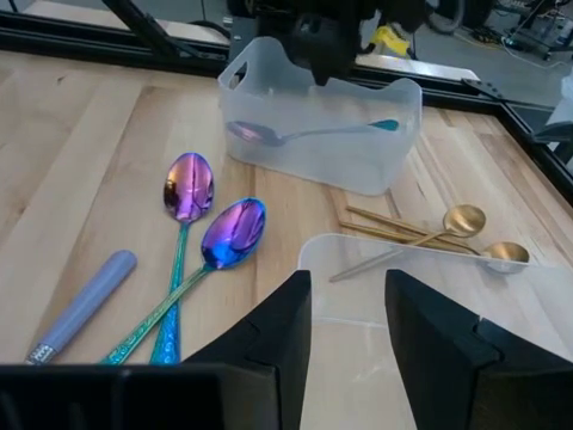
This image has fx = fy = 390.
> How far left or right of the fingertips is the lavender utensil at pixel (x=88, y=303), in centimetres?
left by 16.1 centimetres
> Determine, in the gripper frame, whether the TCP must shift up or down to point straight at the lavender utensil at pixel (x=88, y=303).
down
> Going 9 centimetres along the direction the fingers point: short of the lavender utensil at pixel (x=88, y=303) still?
yes
